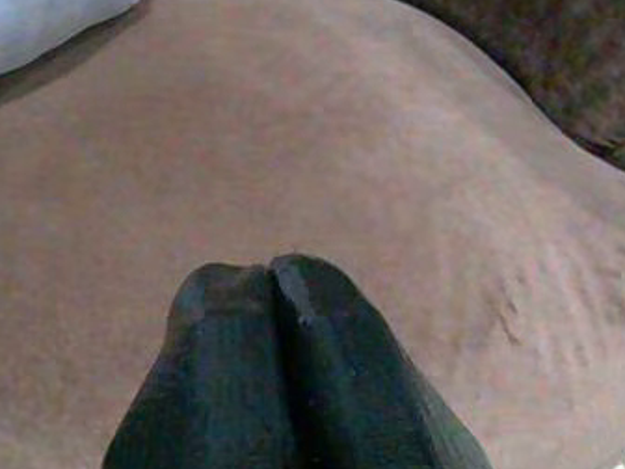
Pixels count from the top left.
Q1. Tell me how far it is between the point at (467,334) and the point at (516,133).
A) 8 inches
B) 1 inch
C) 4 inches
D) 2 inches
A1. A

Q2. Tell me how far it is between the point at (557,278) and the point at (265,114).
A) 15 inches
B) 9 inches
A2. B

Q3. Tell me how far it is between the point at (471,456) and the point at (229,15).
A) 12 inches
B) 23 inches
A3. B

